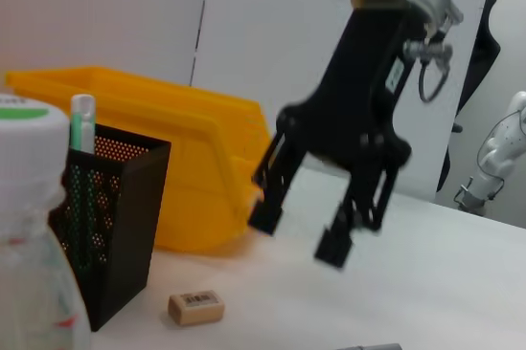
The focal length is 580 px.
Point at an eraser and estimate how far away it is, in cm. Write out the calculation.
Pixel: (196, 306)
Endpoints: (167, 312), (224, 305)
Span in the image = √((224 − 167)² + (312 − 305)²) = 57 px
True span ≈ 3.8 cm
Distance = focal length × true span ÷ span in the image = 580 × 3.8 ÷ 57 = 38.7 cm
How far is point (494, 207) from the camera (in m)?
2.434
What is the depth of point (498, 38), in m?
2.335
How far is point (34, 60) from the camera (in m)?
0.603
